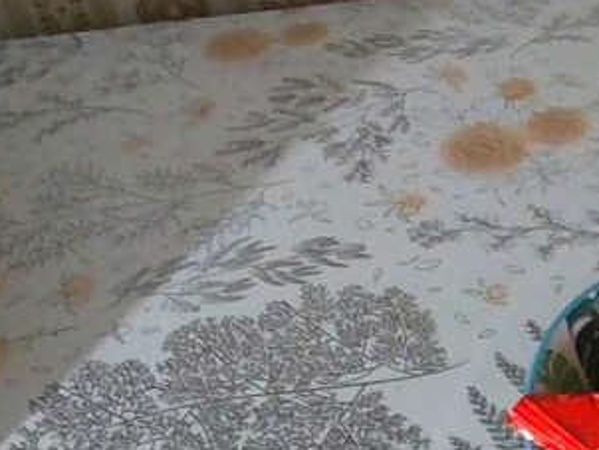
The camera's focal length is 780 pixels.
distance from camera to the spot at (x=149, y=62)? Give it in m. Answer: 0.479 meters.
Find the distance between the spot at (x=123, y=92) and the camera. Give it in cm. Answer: Its depth is about 45.8 centimeters.
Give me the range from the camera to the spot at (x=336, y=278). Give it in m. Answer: Somewhere near 0.324 meters.
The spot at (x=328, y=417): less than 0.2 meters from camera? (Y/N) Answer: N.
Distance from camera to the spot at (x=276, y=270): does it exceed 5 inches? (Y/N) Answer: Y.
